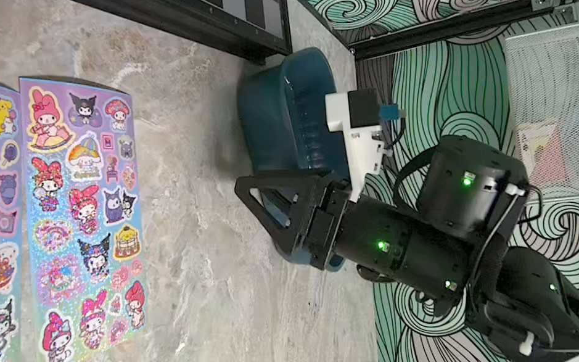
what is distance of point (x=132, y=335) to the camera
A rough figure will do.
0.31 m
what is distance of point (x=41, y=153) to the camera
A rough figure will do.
0.26 m
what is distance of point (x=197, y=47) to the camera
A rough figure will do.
0.41 m
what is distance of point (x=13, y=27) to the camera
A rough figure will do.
0.25 m
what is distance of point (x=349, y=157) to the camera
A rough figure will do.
0.37 m
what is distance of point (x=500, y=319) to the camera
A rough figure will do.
0.33 m
